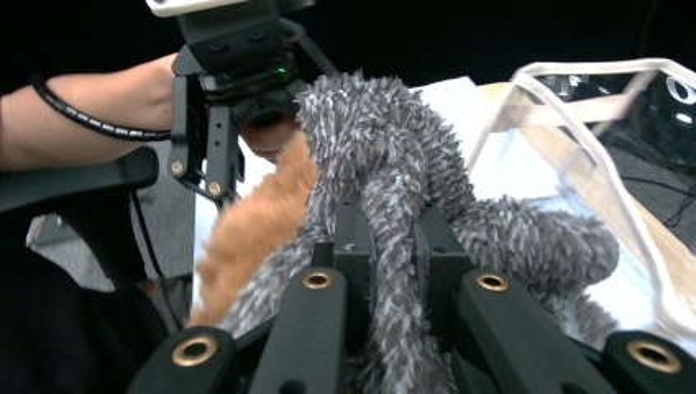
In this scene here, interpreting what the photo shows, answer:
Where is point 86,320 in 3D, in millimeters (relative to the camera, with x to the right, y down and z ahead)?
(-304, 144, 411)

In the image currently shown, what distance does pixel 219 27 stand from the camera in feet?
0.55

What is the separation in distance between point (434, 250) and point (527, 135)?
1.867 ft

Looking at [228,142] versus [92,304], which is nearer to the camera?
[228,142]

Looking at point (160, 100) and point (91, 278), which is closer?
point (160, 100)

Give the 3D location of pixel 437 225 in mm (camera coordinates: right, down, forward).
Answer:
(22, 7, 86)

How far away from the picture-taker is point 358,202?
0.319ft

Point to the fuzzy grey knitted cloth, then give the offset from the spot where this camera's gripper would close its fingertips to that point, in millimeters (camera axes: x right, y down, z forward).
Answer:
(386,155), offset (2, -18, -14)

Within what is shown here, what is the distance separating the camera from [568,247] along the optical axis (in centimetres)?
8.7

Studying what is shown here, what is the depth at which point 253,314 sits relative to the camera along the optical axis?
0.08m

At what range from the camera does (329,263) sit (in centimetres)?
8.1

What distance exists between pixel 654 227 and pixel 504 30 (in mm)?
779

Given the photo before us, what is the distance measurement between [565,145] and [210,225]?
53.3 centimetres

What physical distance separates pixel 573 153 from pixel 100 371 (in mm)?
592

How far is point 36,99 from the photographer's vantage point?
365mm

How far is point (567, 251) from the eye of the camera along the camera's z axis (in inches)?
3.41

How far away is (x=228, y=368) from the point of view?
0.06 m

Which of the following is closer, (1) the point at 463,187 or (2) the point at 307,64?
(1) the point at 463,187
